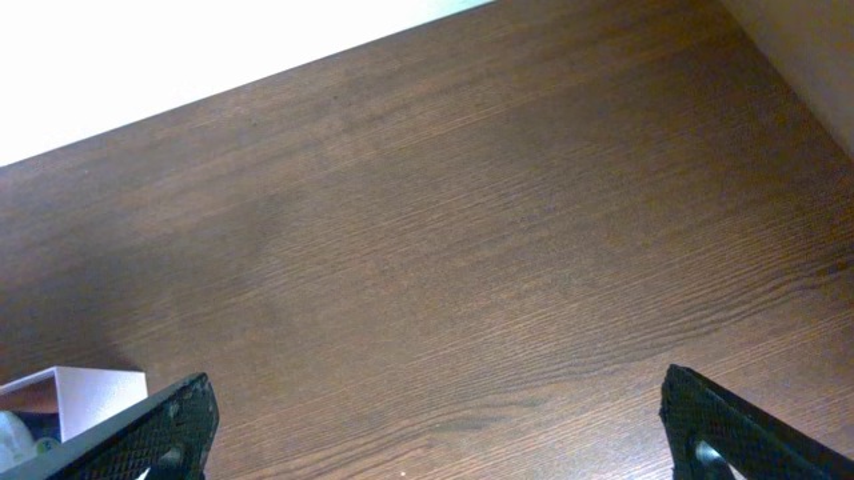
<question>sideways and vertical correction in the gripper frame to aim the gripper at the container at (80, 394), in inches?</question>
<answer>It's 9.8 in to the left and 6.3 in down in the gripper's frame.</answer>
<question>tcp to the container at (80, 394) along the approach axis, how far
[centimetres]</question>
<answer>Estimated 16.1 cm.</answer>
